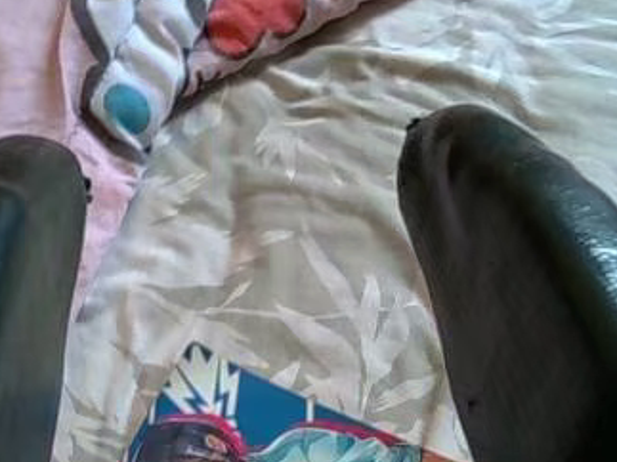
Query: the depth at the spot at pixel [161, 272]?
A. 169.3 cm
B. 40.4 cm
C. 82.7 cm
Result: B
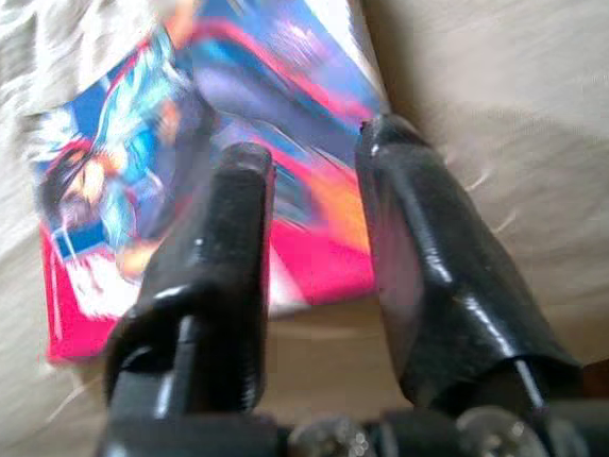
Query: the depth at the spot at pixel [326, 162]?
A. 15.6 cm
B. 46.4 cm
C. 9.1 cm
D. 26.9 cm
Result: A
